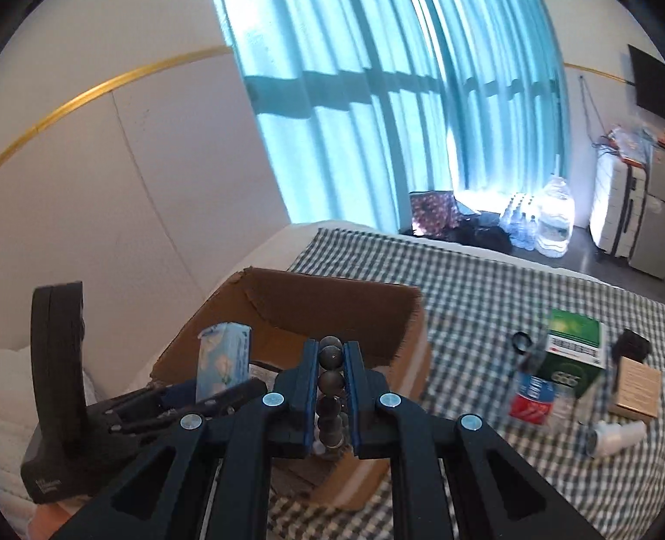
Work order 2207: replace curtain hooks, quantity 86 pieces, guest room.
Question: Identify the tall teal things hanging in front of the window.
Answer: They are curtains.

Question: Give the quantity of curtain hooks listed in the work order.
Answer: 86 pieces

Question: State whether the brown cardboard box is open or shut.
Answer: open

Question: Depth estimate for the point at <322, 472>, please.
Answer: Approx. 23.7 cm

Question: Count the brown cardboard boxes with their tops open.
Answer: There is one open brown cardboard box.

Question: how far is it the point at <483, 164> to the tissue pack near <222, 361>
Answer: Approx. 200.7 cm

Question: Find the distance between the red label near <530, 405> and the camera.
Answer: Approx. 19.0 cm

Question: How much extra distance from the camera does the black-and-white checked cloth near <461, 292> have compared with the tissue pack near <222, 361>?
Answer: Approx. 22.0 cm

